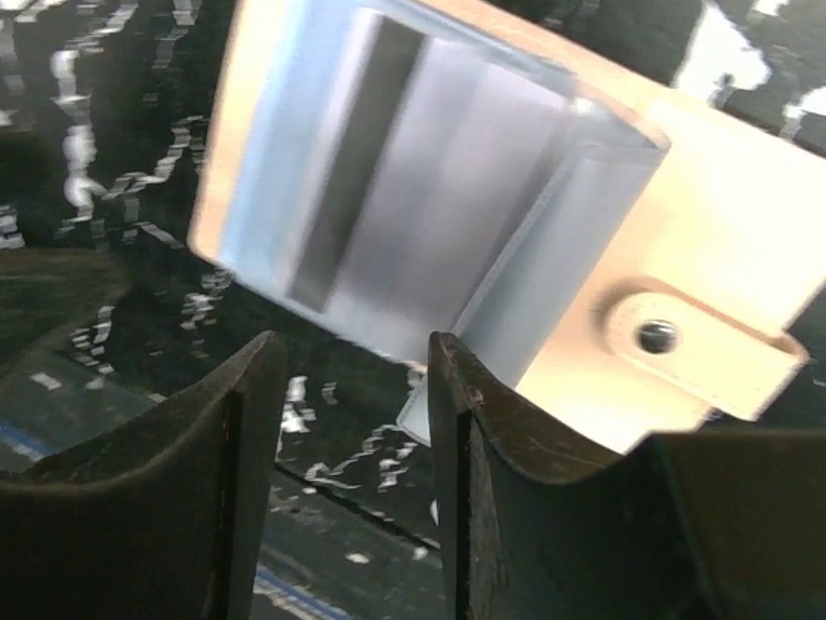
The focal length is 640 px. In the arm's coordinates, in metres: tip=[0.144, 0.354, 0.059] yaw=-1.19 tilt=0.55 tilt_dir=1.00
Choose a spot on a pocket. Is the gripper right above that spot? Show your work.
Pocket: pixel (394, 176)
Where the gripper would land: (397, 284)
Error right in the image ≈ -0.002 m
Error up in the image ≈ 0.031 m
Image right, in the arm's axes = (cos(yaw), sin(yaw)) = (cos(-1.19), sin(-1.19)) = (0.372, -0.928)
Image up, in the arm's axes = (-sin(yaw), cos(yaw)) = (0.928, 0.372)
Move = error right · image right + error up · image up = -0.002 · (0.372, -0.928) + 0.031 · (0.928, 0.372) = (0.028, 0.013) m
Target = tip + move = (0.144, 0.354) + (0.028, 0.013) = (0.172, 0.367) m
Distance to move = √(0.028² + 0.013²) = 0.031 m
Lined up (within 0.02 m)? 0.031 ≥ 0.02, so no
